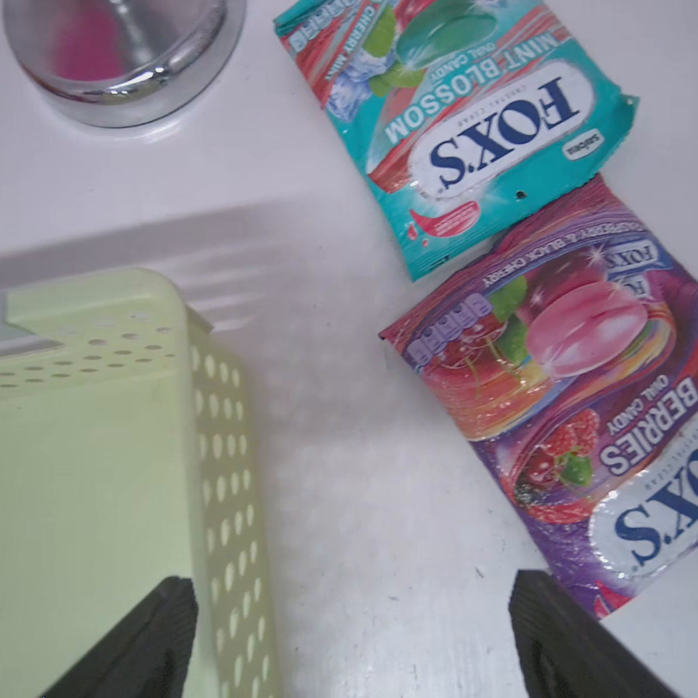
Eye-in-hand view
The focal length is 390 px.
State the lateral offset of the teal Mint Blossom bag located at (466, 120) with respect to the gripper tips.
A) 6.8 cm to the right B) 6.8 cm to the left
Answer:
A
Still short of the teal Mint Blossom bag located at (466, 120) after the jaws advance 30 cm straight ahead?
A) No B) Yes
Answer:
A
